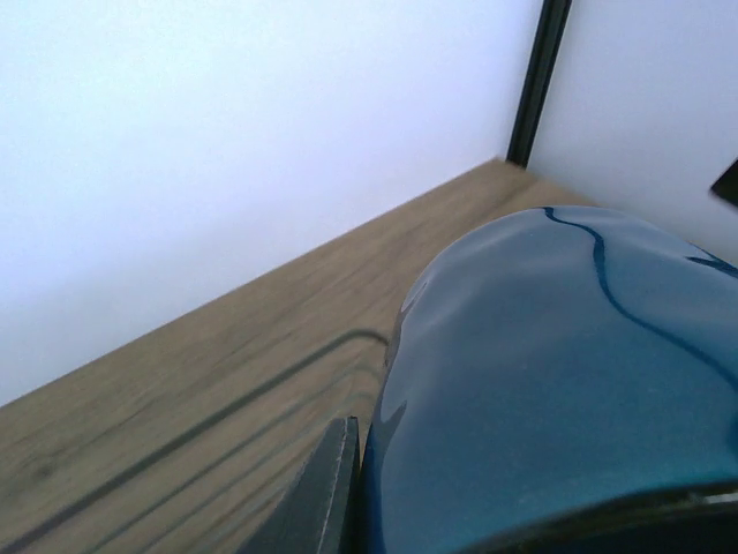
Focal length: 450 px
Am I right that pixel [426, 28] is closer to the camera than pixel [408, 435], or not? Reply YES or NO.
NO

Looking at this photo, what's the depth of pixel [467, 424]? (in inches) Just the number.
2.4

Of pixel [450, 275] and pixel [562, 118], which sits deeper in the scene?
pixel [562, 118]

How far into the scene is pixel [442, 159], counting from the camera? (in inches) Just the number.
26.6

